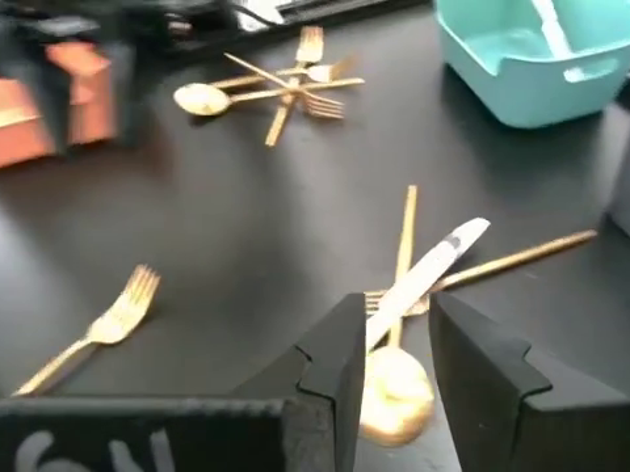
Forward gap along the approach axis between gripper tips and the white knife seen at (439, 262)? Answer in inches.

7.0 inches in the pointing direction.

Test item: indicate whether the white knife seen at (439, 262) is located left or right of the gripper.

For the white knife seen at (439, 262), it's right.

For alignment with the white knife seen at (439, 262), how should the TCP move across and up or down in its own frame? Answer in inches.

It's 1.7 inches right and 2.6 inches down.

